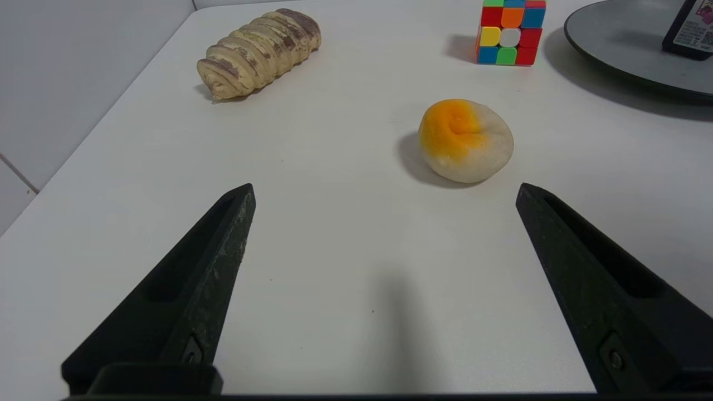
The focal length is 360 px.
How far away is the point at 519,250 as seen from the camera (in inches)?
8.25

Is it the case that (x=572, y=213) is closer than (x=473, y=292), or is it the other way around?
(x=572, y=213)

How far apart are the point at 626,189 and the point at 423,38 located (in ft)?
0.898

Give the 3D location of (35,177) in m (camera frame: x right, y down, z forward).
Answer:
(-0.241, -0.016, 0.270)

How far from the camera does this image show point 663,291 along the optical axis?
7.5 cm

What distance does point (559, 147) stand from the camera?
10.68 inches

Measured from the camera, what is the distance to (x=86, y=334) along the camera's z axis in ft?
0.626

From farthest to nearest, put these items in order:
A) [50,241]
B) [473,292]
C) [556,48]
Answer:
[556,48]
[50,241]
[473,292]

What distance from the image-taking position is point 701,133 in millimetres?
272

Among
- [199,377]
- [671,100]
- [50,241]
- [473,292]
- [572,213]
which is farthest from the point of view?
[671,100]

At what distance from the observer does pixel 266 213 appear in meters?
0.243

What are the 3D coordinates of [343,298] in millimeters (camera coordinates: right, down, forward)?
(-5, 55, 196)

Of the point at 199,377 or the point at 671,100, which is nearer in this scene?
the point at 199,377

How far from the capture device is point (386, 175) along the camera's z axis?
0.261 metres

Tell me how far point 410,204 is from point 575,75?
23.7 cm

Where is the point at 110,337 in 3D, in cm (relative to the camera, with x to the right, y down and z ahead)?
(-4.5, 2.6, 6.5)

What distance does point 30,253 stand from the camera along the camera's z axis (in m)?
0.232

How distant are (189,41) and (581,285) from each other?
1.658ft

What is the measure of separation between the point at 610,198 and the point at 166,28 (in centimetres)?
52.1

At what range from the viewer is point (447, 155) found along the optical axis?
22.9 centimetres

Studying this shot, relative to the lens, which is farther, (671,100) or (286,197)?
(671,100)

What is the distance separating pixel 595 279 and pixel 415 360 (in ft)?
0.362

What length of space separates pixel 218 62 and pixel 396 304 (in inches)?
10.46
